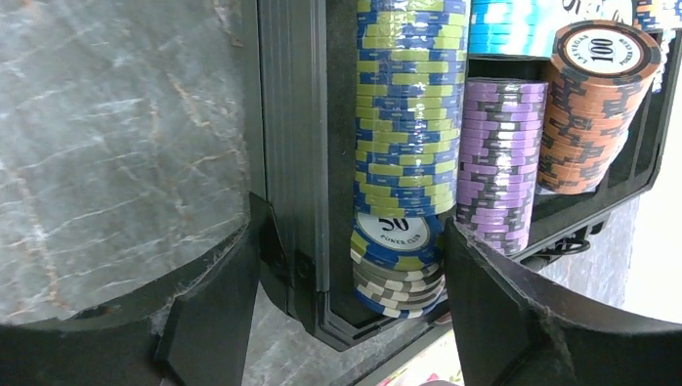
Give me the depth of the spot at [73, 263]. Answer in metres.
Somewhere near 0.134 m.
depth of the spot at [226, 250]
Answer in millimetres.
Roughly 114 mm from the viewpoint.
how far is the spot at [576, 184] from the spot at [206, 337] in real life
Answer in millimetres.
162 mm or so.
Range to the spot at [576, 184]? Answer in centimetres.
I'd say 17.9 cm.
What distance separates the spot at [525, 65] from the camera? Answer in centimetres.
Around 15.7 cm.
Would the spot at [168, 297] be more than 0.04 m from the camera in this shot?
yep
